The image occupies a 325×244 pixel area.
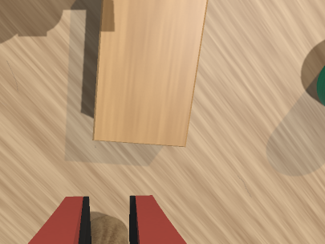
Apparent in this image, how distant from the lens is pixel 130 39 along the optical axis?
0.691 feet

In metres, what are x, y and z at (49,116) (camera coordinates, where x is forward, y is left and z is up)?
(0.255, 0.068, 0.003)

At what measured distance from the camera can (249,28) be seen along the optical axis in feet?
0.797

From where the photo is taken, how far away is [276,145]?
27.7 centimetres

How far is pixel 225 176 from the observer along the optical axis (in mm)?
283

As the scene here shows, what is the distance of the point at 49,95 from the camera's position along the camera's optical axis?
0.817 feet

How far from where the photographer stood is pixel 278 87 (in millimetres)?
260

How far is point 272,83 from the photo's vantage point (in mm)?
258

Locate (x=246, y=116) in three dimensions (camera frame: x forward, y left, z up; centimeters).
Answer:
(26.6, -5.1, 0.4)

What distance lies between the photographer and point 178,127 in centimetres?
23.4

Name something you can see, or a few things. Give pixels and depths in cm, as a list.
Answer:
- block [149,51]: 21.4 cm
